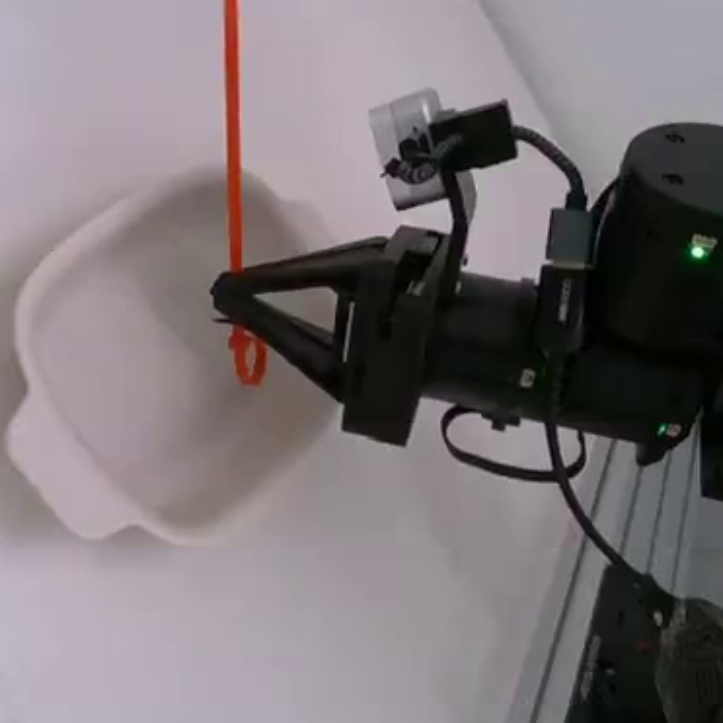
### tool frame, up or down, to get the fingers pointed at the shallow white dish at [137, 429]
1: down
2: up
1

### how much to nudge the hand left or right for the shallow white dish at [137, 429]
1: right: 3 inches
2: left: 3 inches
2

